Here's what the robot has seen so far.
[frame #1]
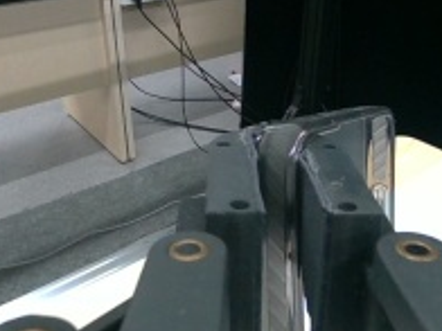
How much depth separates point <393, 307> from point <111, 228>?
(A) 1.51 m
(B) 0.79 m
(A) 1.51 m
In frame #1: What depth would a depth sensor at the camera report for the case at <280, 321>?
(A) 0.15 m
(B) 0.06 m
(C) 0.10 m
(C) 0.10 m
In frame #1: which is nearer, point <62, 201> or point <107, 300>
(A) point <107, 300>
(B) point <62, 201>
(A) point <107, 300>
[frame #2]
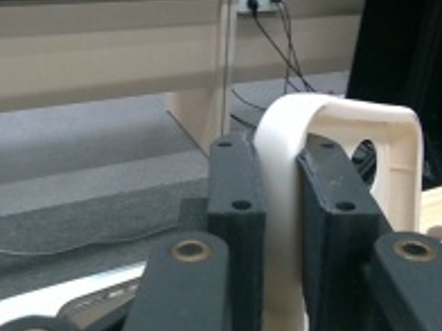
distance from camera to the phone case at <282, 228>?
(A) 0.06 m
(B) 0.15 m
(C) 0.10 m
(C) 0.10 m
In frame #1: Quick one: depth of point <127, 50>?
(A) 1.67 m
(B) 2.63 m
(A) 1.67 m
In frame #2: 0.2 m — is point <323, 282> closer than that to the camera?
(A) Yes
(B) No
(A) Yes
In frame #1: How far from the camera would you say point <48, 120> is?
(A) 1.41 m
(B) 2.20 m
(B) 2.20 m
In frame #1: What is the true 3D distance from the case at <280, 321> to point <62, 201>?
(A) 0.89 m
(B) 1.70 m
(B) 1.70 m
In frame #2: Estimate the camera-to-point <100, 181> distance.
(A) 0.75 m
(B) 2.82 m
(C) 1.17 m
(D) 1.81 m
(D) 1.81 m
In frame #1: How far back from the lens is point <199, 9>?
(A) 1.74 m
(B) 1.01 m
(A) 1.74 m
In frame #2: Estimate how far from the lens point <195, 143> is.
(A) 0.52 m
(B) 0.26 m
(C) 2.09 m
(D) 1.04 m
(C) 2.09 m
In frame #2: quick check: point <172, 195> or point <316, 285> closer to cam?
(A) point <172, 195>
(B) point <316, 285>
(B) point <316, 285>
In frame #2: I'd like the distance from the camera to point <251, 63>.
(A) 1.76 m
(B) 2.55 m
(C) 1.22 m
(A) 1.76 m
